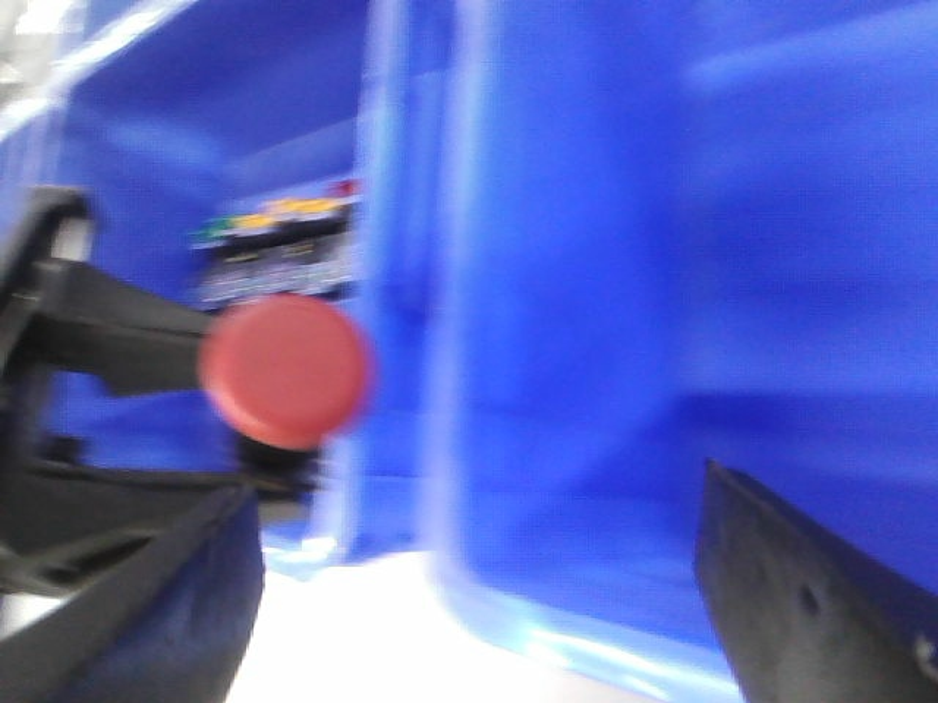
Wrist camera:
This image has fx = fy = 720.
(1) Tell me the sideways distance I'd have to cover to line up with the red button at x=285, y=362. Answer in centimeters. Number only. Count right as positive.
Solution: -4.5
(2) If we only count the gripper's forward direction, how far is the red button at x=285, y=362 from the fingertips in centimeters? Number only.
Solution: 5.8
